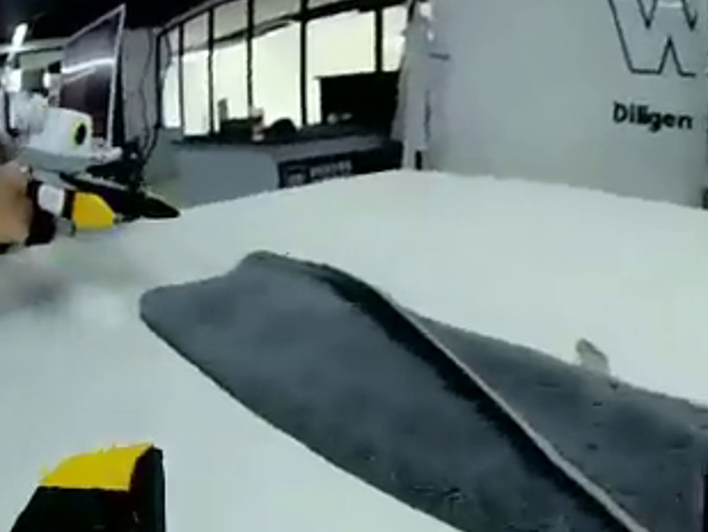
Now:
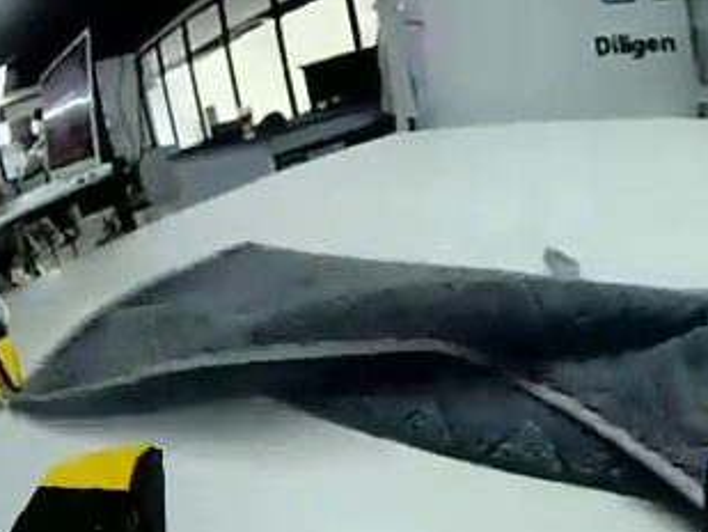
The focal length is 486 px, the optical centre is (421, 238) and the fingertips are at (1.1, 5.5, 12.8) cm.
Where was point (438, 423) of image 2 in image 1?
[469, 505]
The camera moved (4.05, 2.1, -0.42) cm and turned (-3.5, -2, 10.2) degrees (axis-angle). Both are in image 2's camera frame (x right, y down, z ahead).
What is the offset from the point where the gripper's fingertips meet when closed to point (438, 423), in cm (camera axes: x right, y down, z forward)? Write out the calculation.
Same point in image 1: (469, 505)
Lens distortion: too large to triangulate
Depth ≈ 20.2 cm
Right of the camera ≈ 0.7 cm
Down from the camera ≈ 8.1 cm
From the fingertips = (right, down, depth) − fingertips = (0.7, 8.1, 20.2) − (1.1, 5.5, 12.8) = (-0.4, 2.6, 7.4) cm
If I closed now, would that point be between the fingertips? no
